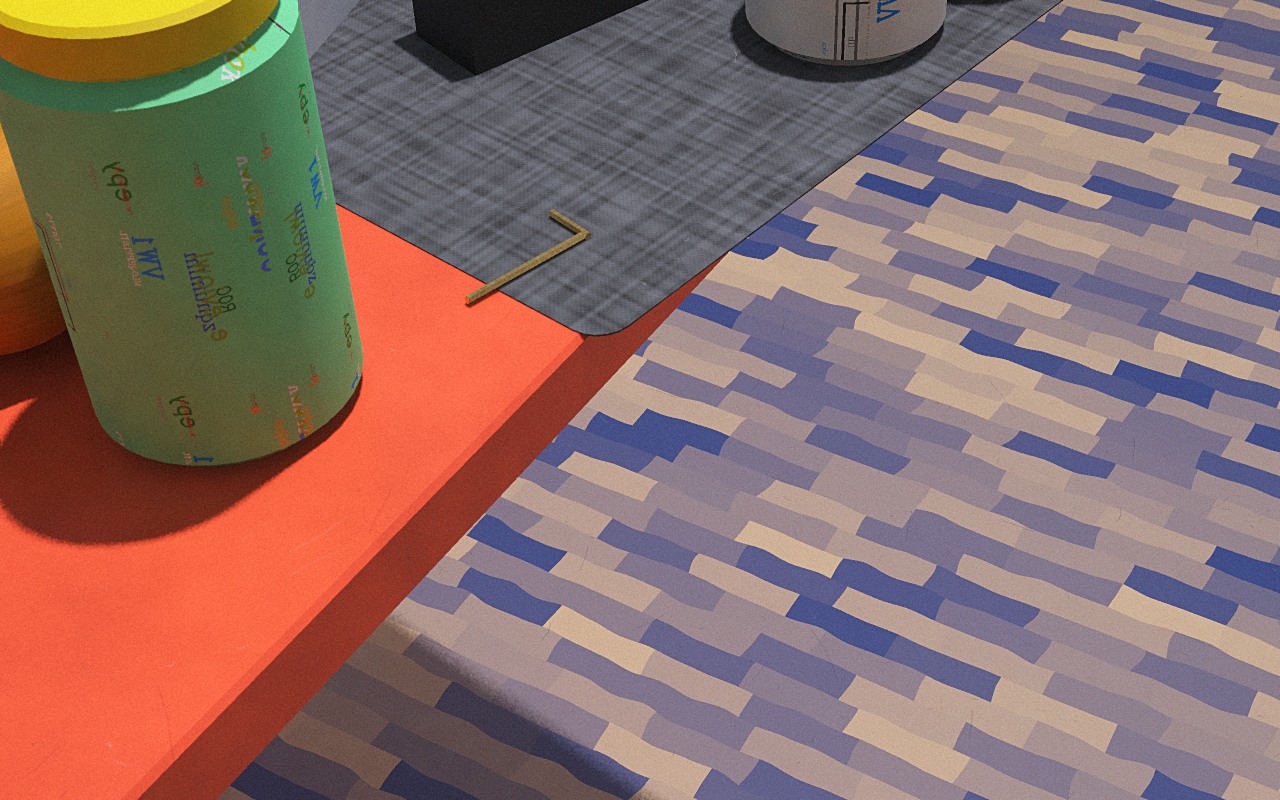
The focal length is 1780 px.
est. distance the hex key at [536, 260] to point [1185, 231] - 142.8 centimeters
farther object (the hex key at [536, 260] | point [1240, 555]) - Point [1240, 555]
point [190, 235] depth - 45.6 centimeters
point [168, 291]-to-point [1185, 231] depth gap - 140.0 centimeters
